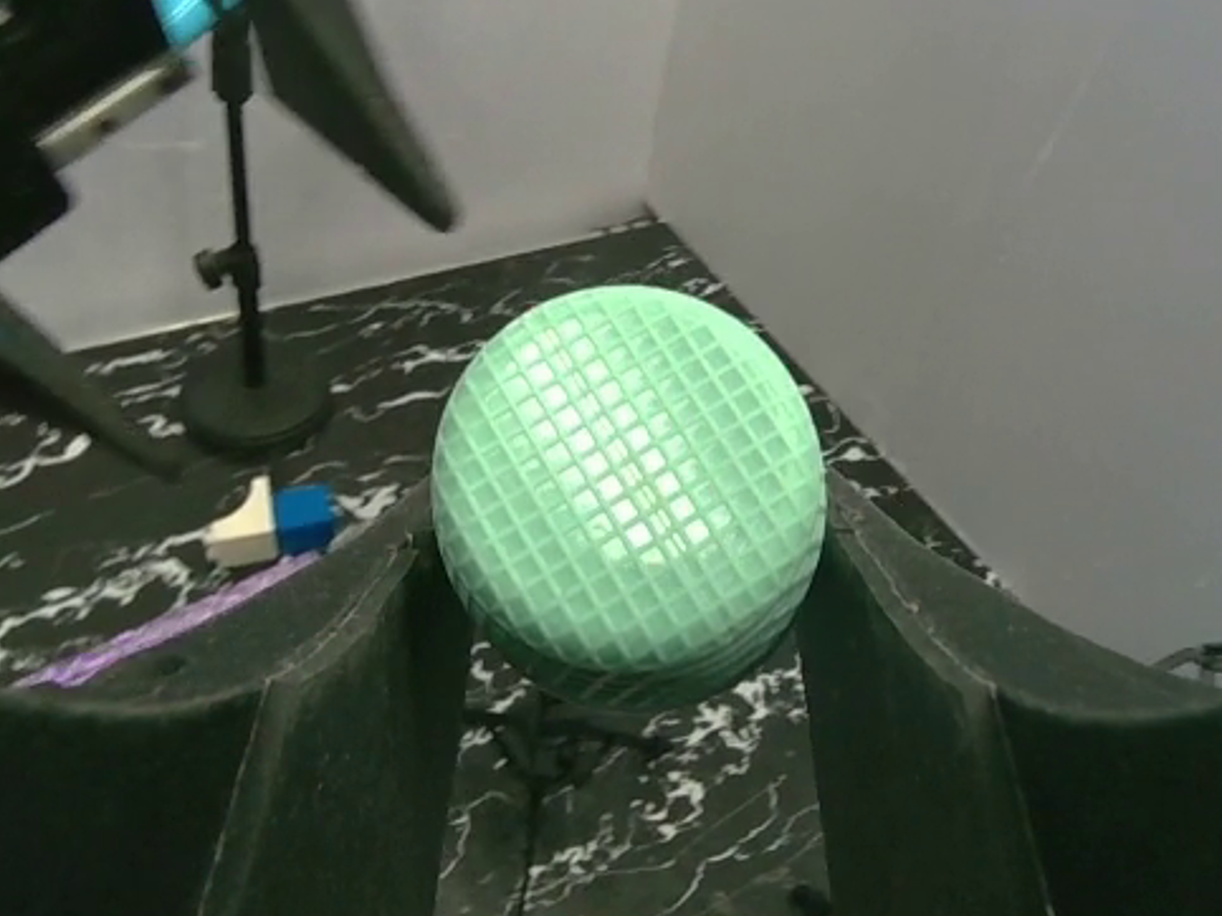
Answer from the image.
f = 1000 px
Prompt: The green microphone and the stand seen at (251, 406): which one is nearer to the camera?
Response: The green microphone.

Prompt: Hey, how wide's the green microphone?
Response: 42 mm.

